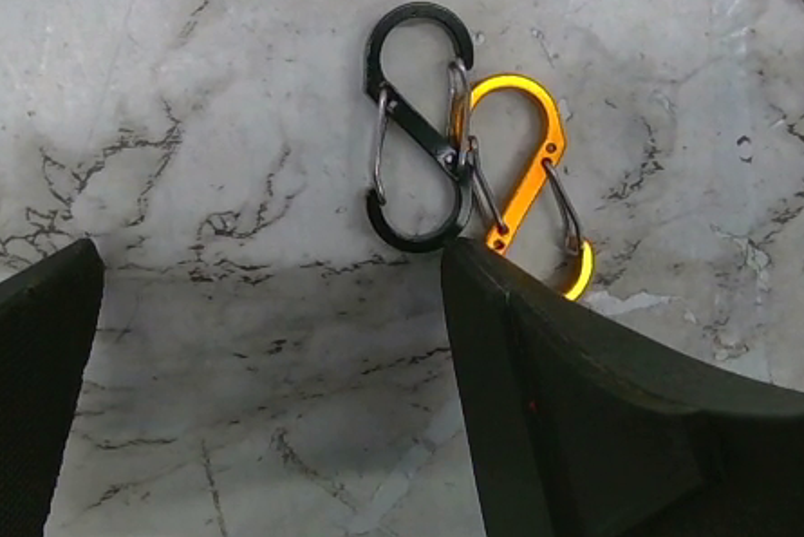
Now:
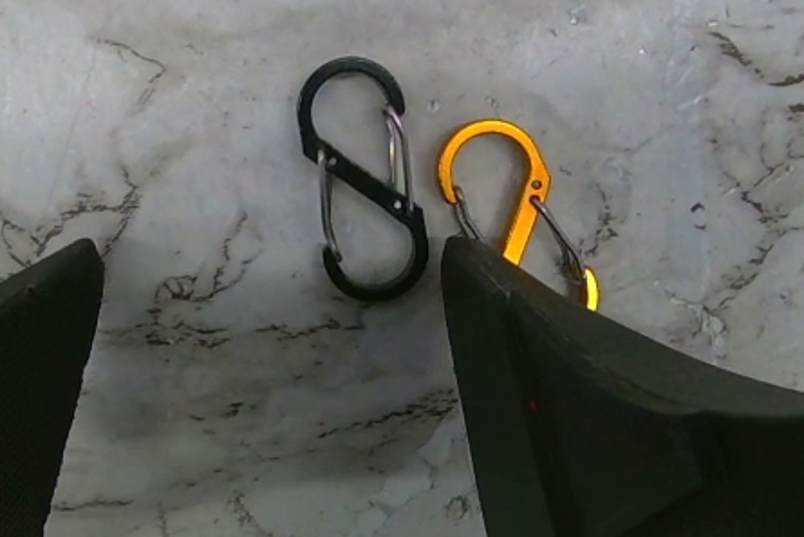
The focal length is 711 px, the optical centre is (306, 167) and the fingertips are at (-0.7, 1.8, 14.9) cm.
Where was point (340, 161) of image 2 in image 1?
[398, 104]
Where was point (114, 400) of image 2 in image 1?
[157, 338]
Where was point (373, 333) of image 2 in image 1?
[417, 268]
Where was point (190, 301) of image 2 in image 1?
[233, 237]
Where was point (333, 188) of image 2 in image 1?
[386, 134]
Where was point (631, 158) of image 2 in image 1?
[677, 90]
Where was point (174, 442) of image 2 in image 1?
[217, 379]
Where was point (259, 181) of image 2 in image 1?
[302, 115]
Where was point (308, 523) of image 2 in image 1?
[351, 460]
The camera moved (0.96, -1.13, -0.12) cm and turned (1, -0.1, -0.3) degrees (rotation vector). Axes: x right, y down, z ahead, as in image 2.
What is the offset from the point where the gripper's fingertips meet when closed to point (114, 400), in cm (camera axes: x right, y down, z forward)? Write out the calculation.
In image 1: (157, 338)
Lens distortion: small
With the camera's turn undone = (157, 338) rotated by (-1, 0.1, 0.3) degrees = (157, 350)
Shift in y = 350 - 400 = -50 px
Pixels from centre = 350 - 167 = 183 px
Depth = (focal length * move down - pixels from centre * move ahead) / shift = (711 * (-1.13) - 183 * (-0.12)) / (-50) = (-803.43 - (-21.96)) / (-50) = -781.47 / (-50) = 15.6 cm
Right of the camera = (x - centre x) * depth / focal length = (114 - 306) * 15.6 / 711 = -4.2 cm
Down from the camera = (y - centre y) * depth / focal length = (400 - 167) * 15.6 / 711 = 5.1 cm
Offset = (right, down, depth) - fingertips = (-4.2, 5.1, 15.6) - (-0.7, 1.8, 14.9) = (-3.5, 3.3, 0.7) cm
Is that point where the fingertips would close? no
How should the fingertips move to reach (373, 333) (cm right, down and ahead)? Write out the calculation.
In image 1: (417, 268)
Lens distortion: small
With the camera's turn undone = (417, 268) rotated by (-1, 0.1, 0.3) degrees = (418, 281)
Shift in y = 281 - 333 = -52 px
Pixels from centre = 281 - 167 = 114 px
Depth = (focal length * move down - pixels from centre * move ahead) / shift = (711 * (-1.13) - 114 * (-0.12)) / (-52) = (-803.43 - (-13.68)) / (-52) = -789.75 / (-52) = 15.2 cm
Right of the camera = (x - centre x) * depth / focal length = (373 - 306) * 15.2 / 711 = 1.4 cm
Down from the camera = (y - centre y) * depth / focal length = (333 - 167) * 15.2 / 711 = 3.5 cm
Offset = (right, down, depth) - fingertips = (1.4, 3.5, 15.2) - (-0.7, 1.8, 14.9) = (2.1, 1.7, 0.3) cm
Is that point where the fingertips would close? maybe
